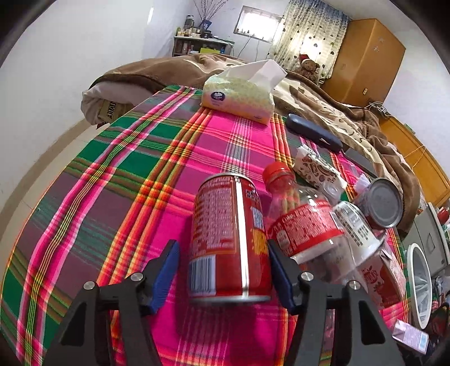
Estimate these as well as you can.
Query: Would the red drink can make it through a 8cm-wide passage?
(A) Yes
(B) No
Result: (A) Yes
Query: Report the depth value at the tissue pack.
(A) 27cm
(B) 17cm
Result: (A) 27cm
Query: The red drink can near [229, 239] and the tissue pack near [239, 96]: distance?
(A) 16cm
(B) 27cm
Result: (B) 27cm
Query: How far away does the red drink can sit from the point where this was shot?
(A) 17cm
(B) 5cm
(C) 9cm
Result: (C) 9cm
